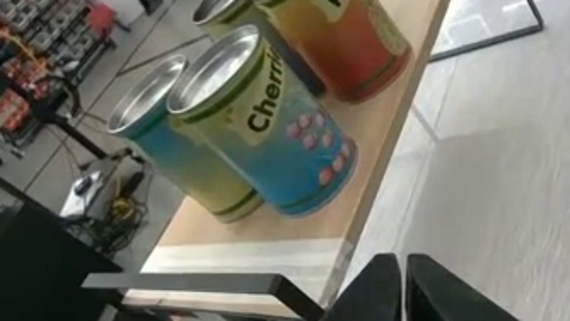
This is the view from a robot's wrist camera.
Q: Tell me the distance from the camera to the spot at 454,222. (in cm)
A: 45.3
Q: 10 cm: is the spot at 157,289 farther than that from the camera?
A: Yes
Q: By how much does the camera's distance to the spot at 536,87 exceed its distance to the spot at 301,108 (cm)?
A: 18.2
